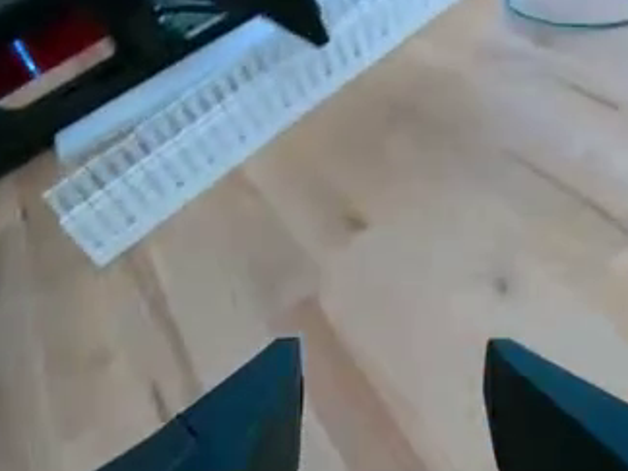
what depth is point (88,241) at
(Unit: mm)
About 443 mm
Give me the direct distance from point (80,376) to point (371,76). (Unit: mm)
About 302 mm
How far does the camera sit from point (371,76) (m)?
About 0.496 m
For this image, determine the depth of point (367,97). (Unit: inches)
About 18.8 in
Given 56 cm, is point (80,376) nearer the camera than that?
Yes
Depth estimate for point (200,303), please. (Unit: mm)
About 389 mm
